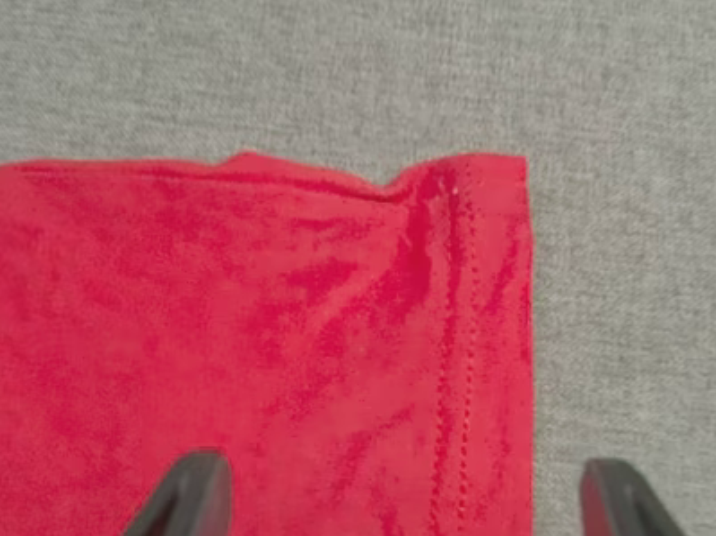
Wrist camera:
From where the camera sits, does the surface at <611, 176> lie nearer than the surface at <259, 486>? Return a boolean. false
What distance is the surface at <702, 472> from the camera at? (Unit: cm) The camera is separated from the surface at <702, 472> by 16.3cm.
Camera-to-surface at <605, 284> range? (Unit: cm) The surface at <605, 284> is at a depth of 17.9cm.
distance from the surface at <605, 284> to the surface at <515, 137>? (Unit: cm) Going straight from the surface at <605, 284> to the surface at <515, 137> covers 3.8cm.
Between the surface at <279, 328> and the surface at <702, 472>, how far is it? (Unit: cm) The distance of the surface at <702, 472> from the surface at <279, 328> is about 8.5cm.
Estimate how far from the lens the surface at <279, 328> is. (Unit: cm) Looking through the camera, the surface at <279, 328> is about 16.9cm away.
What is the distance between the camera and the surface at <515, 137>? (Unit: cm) The camera sees the surface at <515, 137> at a depth of 19.4cm.
